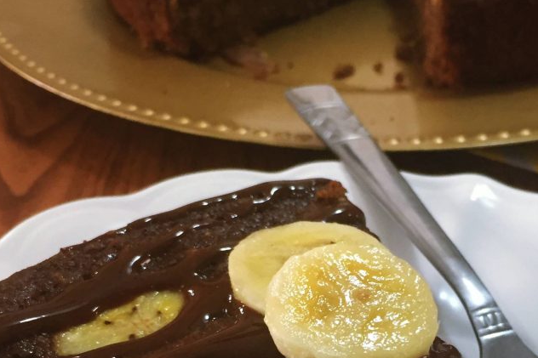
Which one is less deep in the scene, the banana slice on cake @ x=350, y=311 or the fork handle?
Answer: banana slice on cake
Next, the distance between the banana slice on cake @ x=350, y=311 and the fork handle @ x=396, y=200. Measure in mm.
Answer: 73
